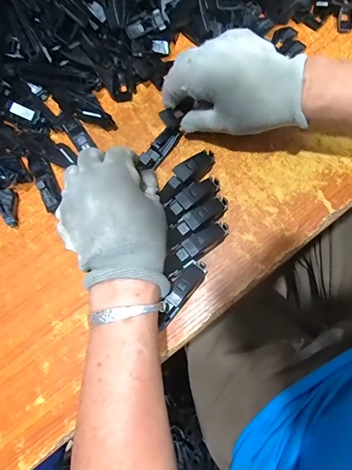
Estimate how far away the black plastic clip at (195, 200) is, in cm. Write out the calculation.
Edge pixels: (166, 216), (218, 180)
True span ≈ 6.3 cm
Span in the image = √((218 - 166)² + (216 - 180)²) = 63 px
Focal length ≈ 330 px
Distance from the camera = focal length · true span / span in the image = 330 · 6.3 / 63 = 33.0 cm
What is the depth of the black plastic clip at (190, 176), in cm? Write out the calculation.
Edge pixels: (159, 193), (214, 156)
True span ≈ 6.7 cm
Span in the image = √((214 - 159)² + (193 - 156)²) = 66 px
Distance from the camera = focal length · true span / span in the image = 330 · 6.7 / 66 = 33.5 cm
